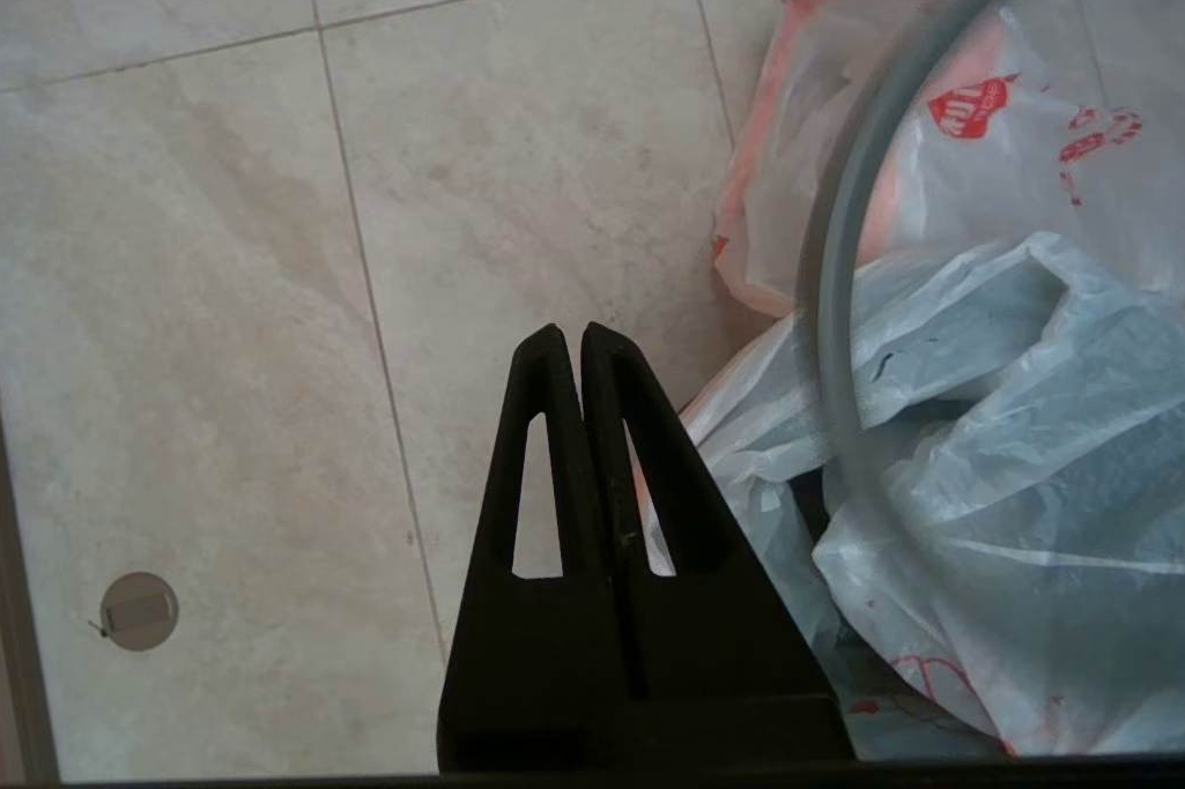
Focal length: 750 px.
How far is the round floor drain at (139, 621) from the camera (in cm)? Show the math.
Real size ≈ 6.1 cm
Edge pixels: (139, 572), (139, 650)
Size in pixels = 650 - 572 = 78 px
Distance from the camera = focal length · real size / size in pixels = 750 · 6.1 / 78 = 58.7 cm
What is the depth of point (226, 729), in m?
0.581
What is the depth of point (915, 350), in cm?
29.9
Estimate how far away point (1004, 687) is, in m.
0.325
